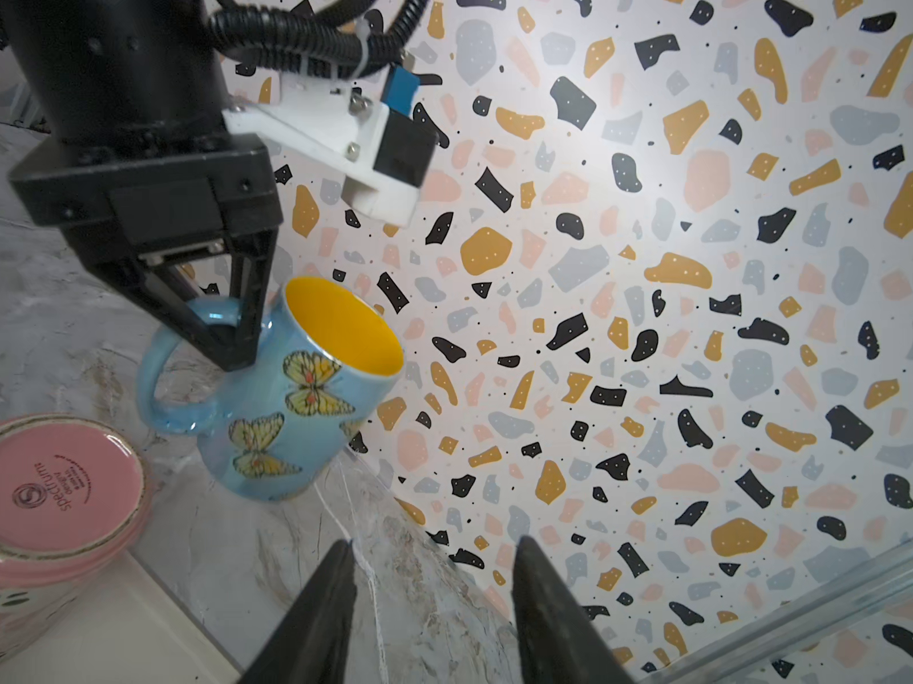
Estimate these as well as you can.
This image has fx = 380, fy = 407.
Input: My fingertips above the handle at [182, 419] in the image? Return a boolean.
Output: false
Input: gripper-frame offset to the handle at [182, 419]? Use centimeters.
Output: left by 13.4 centimeters, down by 4.2 centimeters, forward by 10.7 centimeters
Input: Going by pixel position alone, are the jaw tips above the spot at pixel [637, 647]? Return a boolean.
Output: true
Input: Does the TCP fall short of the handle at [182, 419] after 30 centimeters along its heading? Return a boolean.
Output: false
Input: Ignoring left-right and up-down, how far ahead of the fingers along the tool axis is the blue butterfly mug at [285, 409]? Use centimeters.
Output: 10.4 centimeters
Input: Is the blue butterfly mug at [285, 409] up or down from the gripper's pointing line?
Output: down
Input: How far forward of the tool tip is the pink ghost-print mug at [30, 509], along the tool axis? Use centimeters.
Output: 7.0 centimeters
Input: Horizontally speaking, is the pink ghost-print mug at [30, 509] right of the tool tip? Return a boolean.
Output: false
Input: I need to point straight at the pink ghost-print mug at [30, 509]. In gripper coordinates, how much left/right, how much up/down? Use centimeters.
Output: left by 19.2 centimeters, down by 6.4 centimeters
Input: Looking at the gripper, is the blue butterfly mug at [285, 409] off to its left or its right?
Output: left
